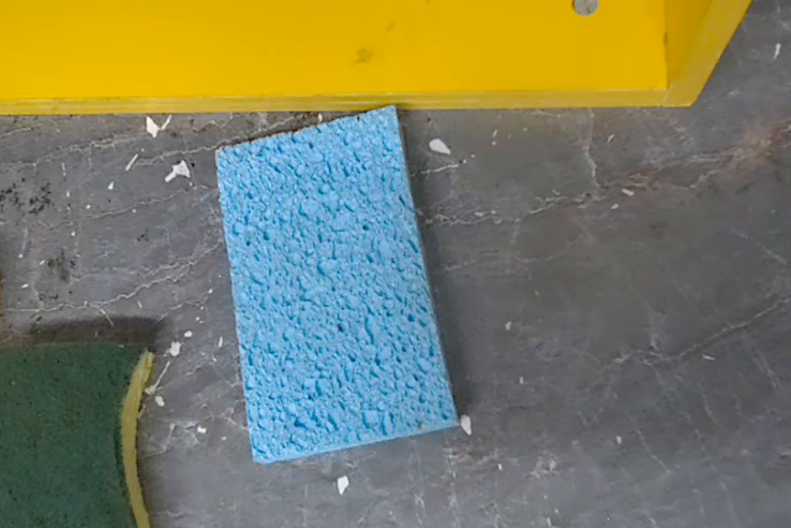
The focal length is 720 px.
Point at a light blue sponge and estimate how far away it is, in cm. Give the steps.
Pixel: (345, 376)
Edges: (295, 133), (356, 444)
Size in the image = sqrt((356 - 295)**2 + (444 - 133)**2) = 317 px
Actual size ~ 11.9 cm
Distance = focal length * actual size / size in the image = 720 * 11.9 / 317 = 27.0 cm
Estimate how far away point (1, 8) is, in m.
0.330
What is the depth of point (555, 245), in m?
0.278
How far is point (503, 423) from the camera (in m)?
0.266
